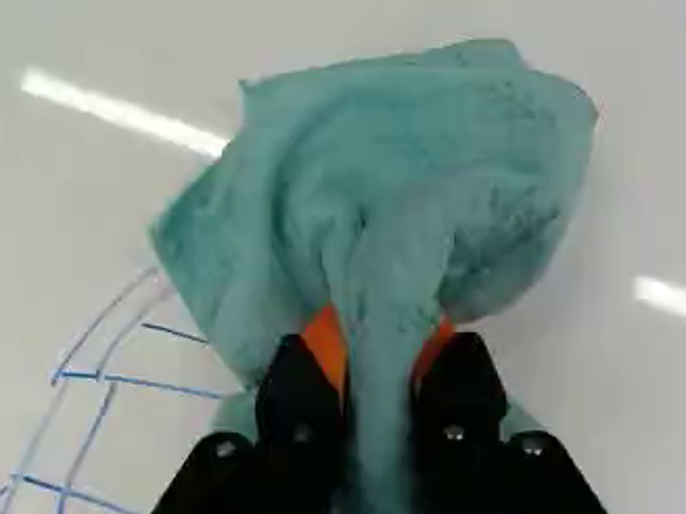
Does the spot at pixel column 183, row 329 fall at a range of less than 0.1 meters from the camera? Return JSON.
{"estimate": false}

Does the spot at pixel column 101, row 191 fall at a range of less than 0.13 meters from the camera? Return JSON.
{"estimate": false}

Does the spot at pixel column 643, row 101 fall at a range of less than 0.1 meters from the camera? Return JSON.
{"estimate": false}

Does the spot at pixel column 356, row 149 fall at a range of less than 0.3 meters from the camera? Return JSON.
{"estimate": true}

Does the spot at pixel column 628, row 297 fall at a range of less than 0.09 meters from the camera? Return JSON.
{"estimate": false}

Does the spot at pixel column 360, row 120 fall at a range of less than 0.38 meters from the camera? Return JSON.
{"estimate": true}

